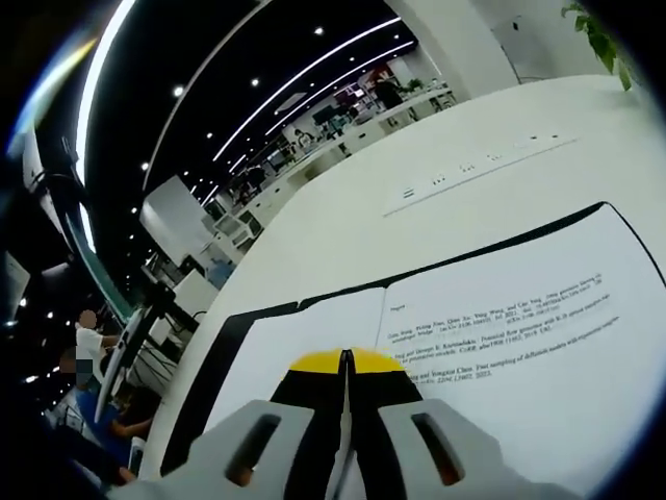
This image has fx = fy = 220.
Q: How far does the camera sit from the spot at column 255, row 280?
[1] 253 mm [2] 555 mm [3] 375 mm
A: 3
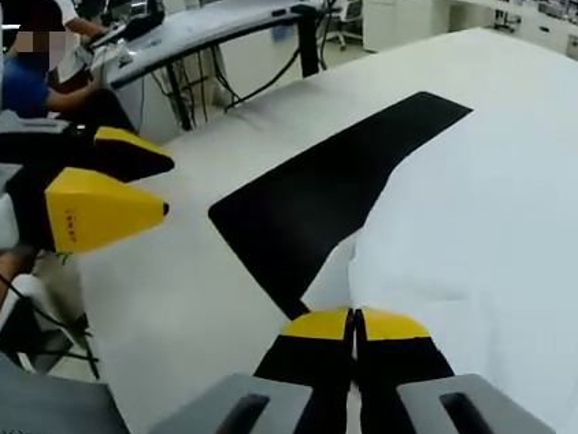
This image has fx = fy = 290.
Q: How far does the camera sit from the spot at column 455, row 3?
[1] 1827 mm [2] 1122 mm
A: 1
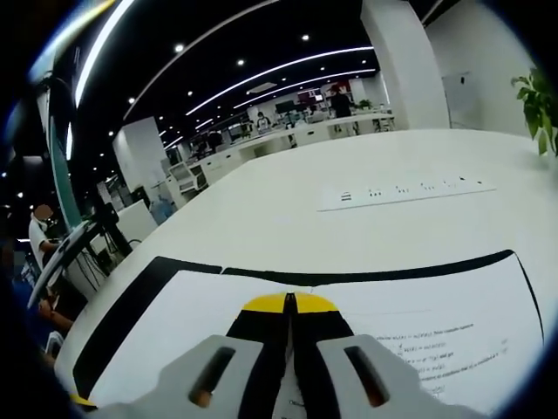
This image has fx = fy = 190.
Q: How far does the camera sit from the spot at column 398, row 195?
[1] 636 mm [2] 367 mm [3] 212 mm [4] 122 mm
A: 3
